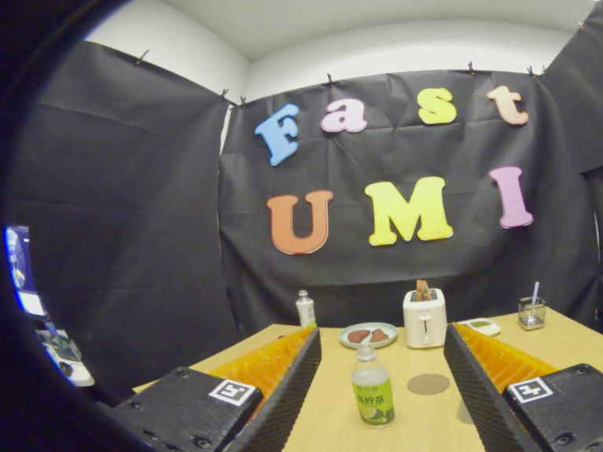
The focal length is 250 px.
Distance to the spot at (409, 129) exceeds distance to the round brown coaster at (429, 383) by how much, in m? 0.610
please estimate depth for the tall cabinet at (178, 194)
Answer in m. Not found
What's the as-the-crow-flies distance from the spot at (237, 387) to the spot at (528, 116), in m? 1.506
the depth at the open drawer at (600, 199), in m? Not in this picture
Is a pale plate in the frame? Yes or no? Yes
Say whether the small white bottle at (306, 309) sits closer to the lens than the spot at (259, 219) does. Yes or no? Yes
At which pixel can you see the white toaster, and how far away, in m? (425, 318), 0.586 meters
